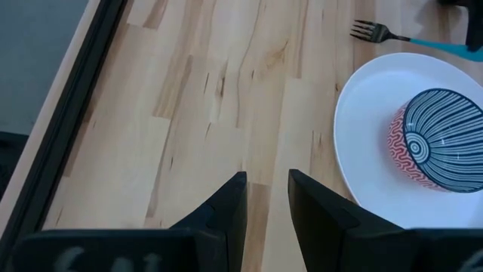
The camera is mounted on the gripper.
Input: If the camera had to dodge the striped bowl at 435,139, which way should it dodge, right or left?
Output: left
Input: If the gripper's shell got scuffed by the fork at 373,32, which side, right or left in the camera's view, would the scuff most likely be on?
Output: right
